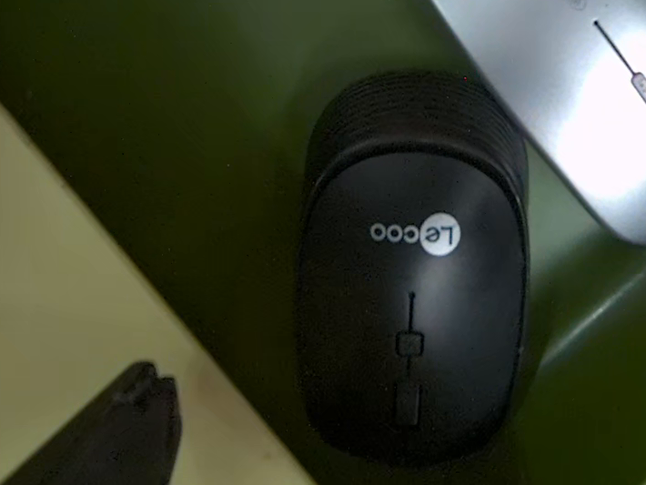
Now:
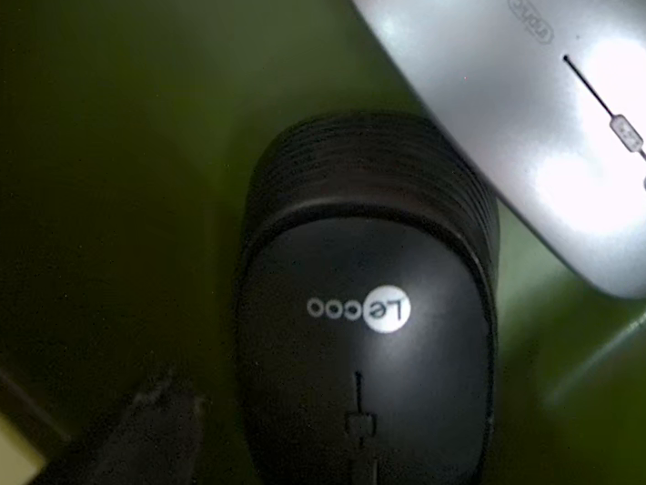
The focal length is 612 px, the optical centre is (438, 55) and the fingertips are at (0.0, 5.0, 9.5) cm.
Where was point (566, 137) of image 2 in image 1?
[592, 96]
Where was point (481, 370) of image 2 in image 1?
[516, 299]
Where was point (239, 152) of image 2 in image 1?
[299, 110]
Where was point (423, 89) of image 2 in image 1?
[473, 49]
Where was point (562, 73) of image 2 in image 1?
[593, 35]
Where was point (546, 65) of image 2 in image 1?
[579, 28]
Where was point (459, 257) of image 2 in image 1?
[503, 192]
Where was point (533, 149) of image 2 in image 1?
[565, 106]
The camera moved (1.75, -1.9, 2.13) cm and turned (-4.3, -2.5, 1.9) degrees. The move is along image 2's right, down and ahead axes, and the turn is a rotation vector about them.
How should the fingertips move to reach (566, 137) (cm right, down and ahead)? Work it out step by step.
Match in image 1: (592, 96)
Lens distortion: small
Corrected for the turn = (592, 96) rotated by (4.3, 2.5, -1.9) degrees = (621, 45)
Disparity in y = 45 - 137 = -92 px
Pixels from centre = 45 - 55 = -10 px
Depth = (focal length × move down - pixels from centre × move ahead) / disparity = (612 × (-1.9) - (-10) × 2.13) / (-92) = (-1162.8 - (-21.3)) / (-92) = -1141.5 / (-92) = 12.4 cm
Right of the camera = (x - centre x) × depth / focal length = (566 - 438) × 12.4 / 612 = 2.6 cm
Down from the camera = (y - centre y) × depth / focal length = (137 - 55) × 12.4 / 612 = 1.7 cm
Offset = (right, down, depth) - fingertips = (2.6, 1.7, 12.4) - (0.0, 5.0, 9.5) = (2.6, -3.3, 2.9) cm
Would the fingertips close on that exact spot? no
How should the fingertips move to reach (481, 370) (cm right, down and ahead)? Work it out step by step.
Match in image 1: (516, 299)
Lens distortion: small
Corrected for the turn = (516, 299) rotated by (4.3, 2.5, -1.9) degrees = (548, 246)
Disparity in y = 246 - 370 = -124 px
Pixels from centre = 246 - 55 = 191 px
Depth = (focal length × move down - pixels from centre × move ahead) / disparity = (612 × (-1.9) - 191 × 2.13) / (-124) = (-1162.8 - 406.83) / (-124) = -1569.63 / (-124) = 12.7 cm
Right of the camera ≈ 0.9 cm
Down from the camera ≈ 6.1 cm
Offset = (right, down, depth) - fingertips = (0.9, 6.1, 12.7) - (0.0, 5.0, 9.5) = (0.9, 1.1, 3.2) cm
Would the fingertips close on that exact spot? no
